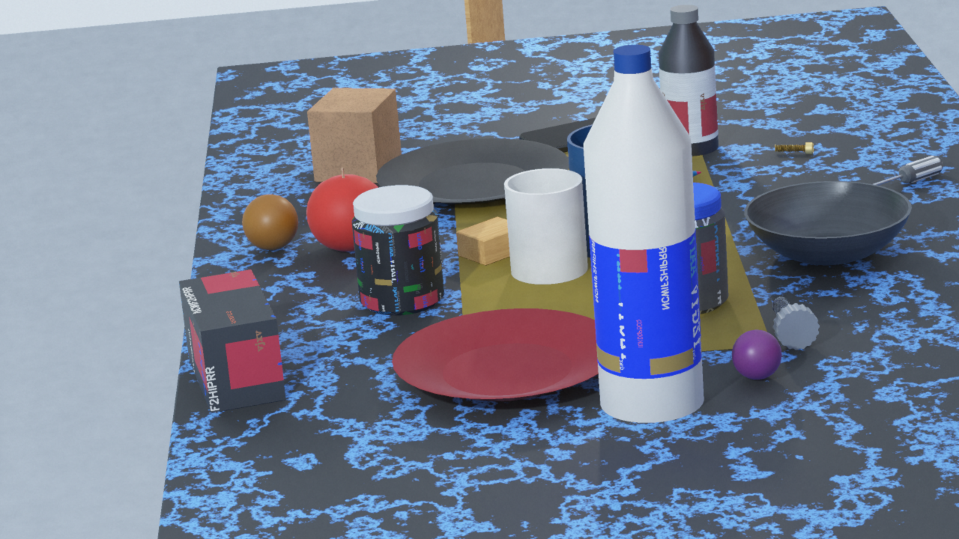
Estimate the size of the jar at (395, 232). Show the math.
Physical size ≈ 12.4 cm
Opposite edges: (391, 185), (403, 314)
Size in the image = √((403 − 391)² + (314 − 185)²) = 130 px
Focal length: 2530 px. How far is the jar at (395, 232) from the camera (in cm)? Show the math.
Depth = focal length × physical size ÷ size in the image = 2530 × 12.4 ÷ 130 = 241.3 cm
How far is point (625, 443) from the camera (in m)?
2.08
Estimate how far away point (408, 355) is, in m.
2.24
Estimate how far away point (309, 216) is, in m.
2.53
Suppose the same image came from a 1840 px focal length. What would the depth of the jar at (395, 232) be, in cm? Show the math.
Depth = focal length × physical size ÷ size in the image = 1840 × 12.4 ÷ 130 = 175.5 cm
